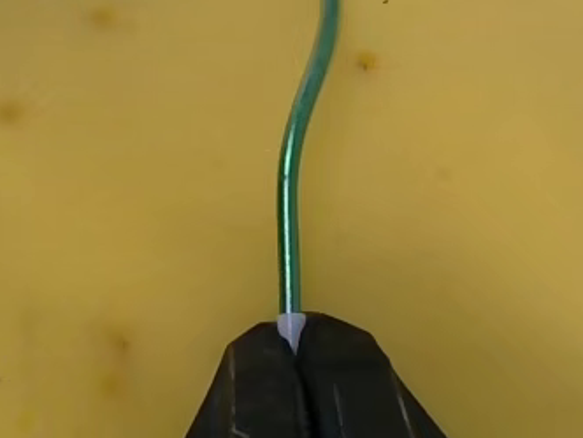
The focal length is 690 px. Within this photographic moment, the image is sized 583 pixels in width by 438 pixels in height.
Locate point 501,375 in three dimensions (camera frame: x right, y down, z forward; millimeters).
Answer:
(30, 23, 101)

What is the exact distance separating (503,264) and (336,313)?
0.089ft

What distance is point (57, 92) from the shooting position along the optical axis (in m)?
0.12

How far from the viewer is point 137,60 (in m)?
0.12

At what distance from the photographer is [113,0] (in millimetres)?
124

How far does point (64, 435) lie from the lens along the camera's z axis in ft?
0.31

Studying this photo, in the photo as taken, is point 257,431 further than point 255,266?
No

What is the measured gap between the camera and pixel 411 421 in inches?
2.83

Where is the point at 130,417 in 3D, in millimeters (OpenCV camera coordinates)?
(-23, 28, 95)

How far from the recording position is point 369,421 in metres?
0.07

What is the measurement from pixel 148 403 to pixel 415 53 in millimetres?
72

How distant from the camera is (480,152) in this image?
0.11m

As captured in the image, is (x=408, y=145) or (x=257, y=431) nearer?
(x=257, y=431)

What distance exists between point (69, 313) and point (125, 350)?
1.1 cm

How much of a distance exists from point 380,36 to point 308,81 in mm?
15

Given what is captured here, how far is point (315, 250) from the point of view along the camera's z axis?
10.5cm
